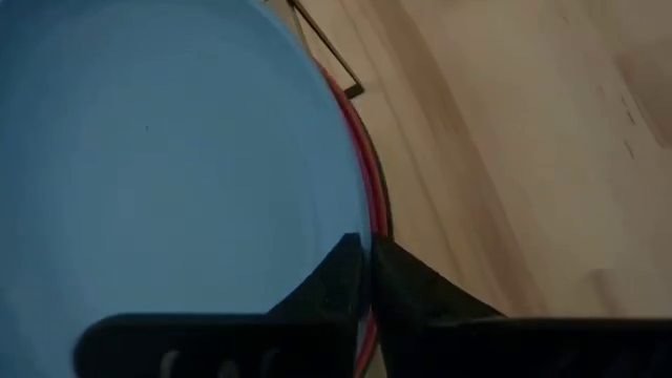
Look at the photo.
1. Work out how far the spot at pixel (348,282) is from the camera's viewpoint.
Estimated at 7.2cm.
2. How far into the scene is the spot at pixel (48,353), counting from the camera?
Roughly 15.4cm.
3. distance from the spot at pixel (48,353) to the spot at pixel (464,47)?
~33.1cm
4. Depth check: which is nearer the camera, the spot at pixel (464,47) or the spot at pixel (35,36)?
the spot at pixel (35,36)
